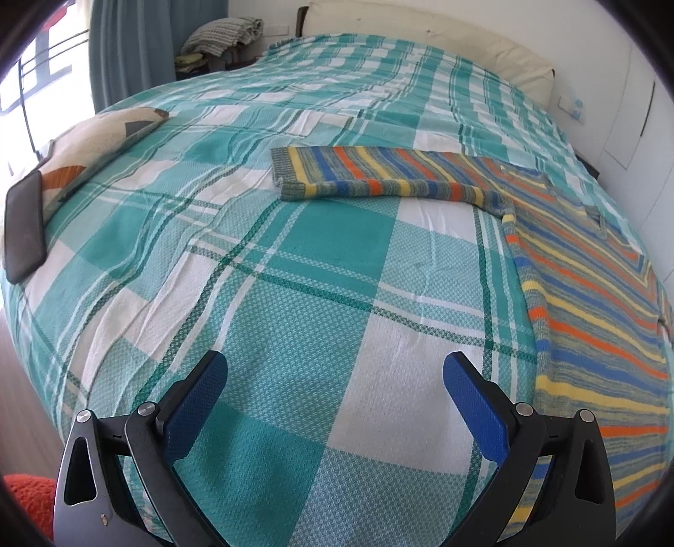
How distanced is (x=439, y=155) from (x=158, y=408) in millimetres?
370

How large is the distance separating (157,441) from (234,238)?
14.9 cm

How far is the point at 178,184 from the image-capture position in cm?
21.7

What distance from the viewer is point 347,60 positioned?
3.167 ft

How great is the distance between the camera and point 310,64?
1.000m

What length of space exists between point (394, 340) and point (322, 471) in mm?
79

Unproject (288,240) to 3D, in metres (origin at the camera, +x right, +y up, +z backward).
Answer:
(-0.032, 0.027, -0.179)

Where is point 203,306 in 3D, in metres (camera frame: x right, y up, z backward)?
(-0.077, -0.017, -0.140)

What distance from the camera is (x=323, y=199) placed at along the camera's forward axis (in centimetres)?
21.2

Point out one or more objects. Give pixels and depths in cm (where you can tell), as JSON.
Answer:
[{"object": "checked bed cover", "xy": [295, 261], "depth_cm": 16.8}, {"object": "striped sweater", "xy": [589, 303]}]

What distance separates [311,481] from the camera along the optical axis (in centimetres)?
9.2

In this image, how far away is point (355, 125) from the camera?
1.047 ft

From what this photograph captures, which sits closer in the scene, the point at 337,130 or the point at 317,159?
the point at 317,159

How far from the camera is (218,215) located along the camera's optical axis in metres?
0.190

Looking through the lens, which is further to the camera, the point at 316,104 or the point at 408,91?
the point at 408,91

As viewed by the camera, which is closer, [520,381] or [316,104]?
[520,381]

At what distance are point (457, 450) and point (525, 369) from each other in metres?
0.072

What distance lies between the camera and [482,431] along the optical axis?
0.215ft
